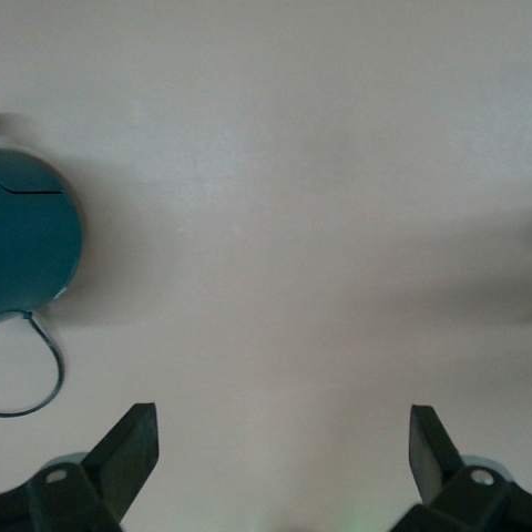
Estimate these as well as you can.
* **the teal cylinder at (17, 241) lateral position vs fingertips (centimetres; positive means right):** -31.3
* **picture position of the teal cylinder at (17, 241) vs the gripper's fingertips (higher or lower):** higher
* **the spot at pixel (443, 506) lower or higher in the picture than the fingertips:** lower
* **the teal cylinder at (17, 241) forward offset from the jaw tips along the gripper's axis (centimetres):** 31.0
